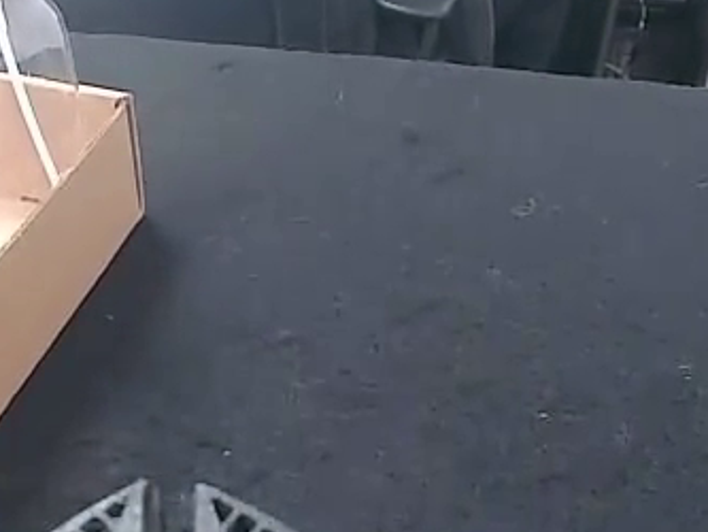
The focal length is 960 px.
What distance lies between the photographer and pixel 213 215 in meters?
0.340

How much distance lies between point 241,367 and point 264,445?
0.031 meters

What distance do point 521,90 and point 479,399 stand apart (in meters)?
0.169

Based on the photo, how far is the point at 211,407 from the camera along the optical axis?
0.895ft

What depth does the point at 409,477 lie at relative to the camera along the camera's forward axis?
25.8 cm

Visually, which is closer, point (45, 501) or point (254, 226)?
point (45, 501)

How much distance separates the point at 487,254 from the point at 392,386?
2.67 inches

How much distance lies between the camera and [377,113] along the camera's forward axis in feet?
1.286

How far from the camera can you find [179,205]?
0.345m

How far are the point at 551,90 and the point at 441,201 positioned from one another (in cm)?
8.8

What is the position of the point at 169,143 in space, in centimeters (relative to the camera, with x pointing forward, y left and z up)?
(37.5, 7.1, 4.7)

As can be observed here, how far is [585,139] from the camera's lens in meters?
0.379

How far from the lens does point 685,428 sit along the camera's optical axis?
273mm

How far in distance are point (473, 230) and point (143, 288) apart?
0.112 meters

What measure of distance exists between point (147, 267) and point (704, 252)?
0.592 ft

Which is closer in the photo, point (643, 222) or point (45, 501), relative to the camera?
point (45, 501)

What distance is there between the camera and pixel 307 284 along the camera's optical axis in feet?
1.030

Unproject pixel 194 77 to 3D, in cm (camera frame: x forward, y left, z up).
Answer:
(41.2, 6.7, 7.9)

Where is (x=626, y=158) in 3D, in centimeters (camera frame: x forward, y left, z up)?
(37.0, -9.7, 3.8)

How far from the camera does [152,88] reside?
1.330ft
